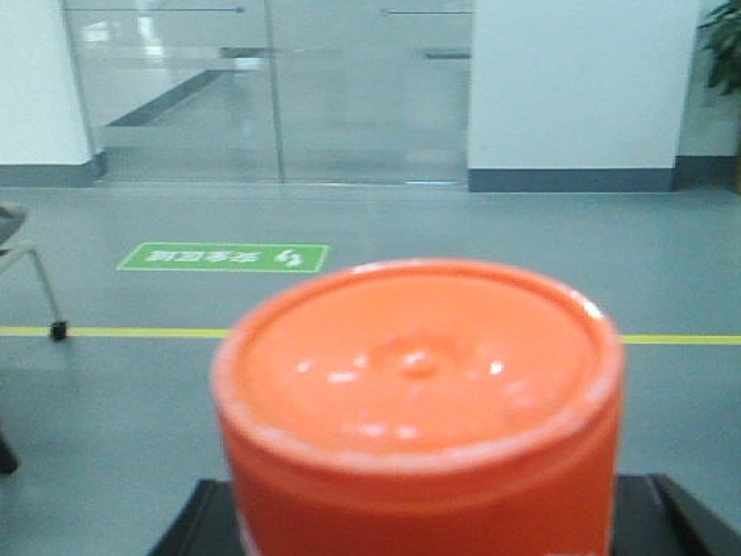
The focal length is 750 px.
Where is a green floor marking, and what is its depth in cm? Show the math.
Location: (153, 255)
Edges: (129, 255), (324, 259)
Size in pixels = √((324 − 129)² + (259 − 255)²) = 195 px
Physical size ≈ 77.1 cm
Distance from the camera = focal length × physical size ÷ size in pixels = 750 × 77.1 ÷ 195 = 296.5 cm
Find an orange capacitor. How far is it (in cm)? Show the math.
Location: (417, 408)
Edges: (234, 486), (611, 486)
Size in pixels = 611 − 234 = 377 px
Physical size ≈ 3.9 cm
Distance from the camera = focal length × physical size ÷ size in pixels = 750 × 3.9 ÷ 377 = 7.8 cm
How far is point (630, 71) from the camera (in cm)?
334.3
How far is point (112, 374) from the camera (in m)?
2.13
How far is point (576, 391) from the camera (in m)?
0.08
